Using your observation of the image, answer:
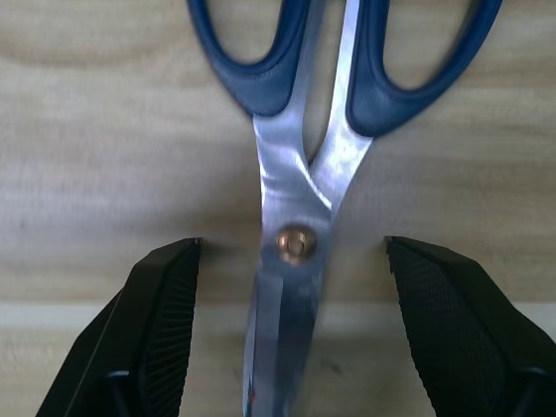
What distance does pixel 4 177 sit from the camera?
10.2cm

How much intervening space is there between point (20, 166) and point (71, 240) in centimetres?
2.4

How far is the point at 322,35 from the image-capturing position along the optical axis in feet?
0.31

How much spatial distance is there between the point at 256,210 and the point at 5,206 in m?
0.07

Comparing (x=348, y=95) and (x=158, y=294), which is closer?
(x=158, y=294)

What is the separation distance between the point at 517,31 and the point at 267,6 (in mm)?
62

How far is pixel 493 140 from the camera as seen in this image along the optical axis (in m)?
0.10

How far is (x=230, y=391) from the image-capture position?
105 millimetres

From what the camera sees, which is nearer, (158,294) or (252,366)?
(158,294)

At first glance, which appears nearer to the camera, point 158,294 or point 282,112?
point 158,294

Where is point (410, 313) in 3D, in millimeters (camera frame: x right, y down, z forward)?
(31, 24, 92)

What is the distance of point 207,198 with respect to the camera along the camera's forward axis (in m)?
0.10

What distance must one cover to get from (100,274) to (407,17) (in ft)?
0.34

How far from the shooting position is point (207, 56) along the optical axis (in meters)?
0.09

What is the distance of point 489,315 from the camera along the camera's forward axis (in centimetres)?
6.7

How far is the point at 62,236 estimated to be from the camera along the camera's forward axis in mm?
104

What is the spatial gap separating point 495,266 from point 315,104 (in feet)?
0.21

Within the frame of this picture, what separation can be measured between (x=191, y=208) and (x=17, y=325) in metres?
0.06

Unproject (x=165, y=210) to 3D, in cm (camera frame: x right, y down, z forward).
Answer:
(-3.0, 0.1, 10.3)

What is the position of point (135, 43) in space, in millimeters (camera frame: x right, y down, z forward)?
(-36, -42, 98)

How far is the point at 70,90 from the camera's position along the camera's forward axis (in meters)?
0.10
